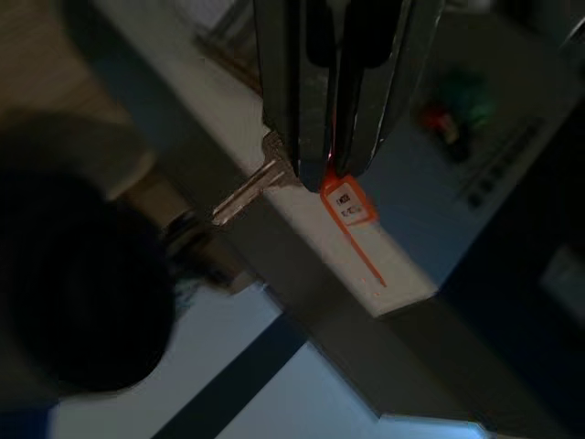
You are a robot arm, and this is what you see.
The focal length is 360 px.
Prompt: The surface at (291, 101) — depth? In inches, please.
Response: 2.9 in

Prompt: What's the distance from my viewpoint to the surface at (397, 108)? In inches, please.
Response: 3.0 in

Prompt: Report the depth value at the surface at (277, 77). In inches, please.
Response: 2.8 in

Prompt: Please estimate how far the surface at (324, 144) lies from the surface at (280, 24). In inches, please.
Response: 1.1 in

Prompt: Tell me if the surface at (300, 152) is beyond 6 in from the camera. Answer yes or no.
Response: no

